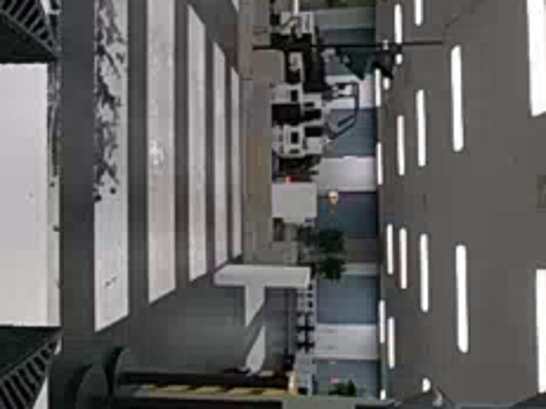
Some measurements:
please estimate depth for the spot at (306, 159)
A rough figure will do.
Roughly 1057 cm from the viewpoint.
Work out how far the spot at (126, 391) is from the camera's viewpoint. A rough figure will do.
Approximately 270 cm.
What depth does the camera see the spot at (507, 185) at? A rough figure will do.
Close to 472 cm.
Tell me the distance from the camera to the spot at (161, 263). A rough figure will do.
The spot at (161, 263) sits about 339 cm away.
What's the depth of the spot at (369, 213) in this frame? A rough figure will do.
Its depth is about 1357 cm.
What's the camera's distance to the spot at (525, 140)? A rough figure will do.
That's 425 cm.
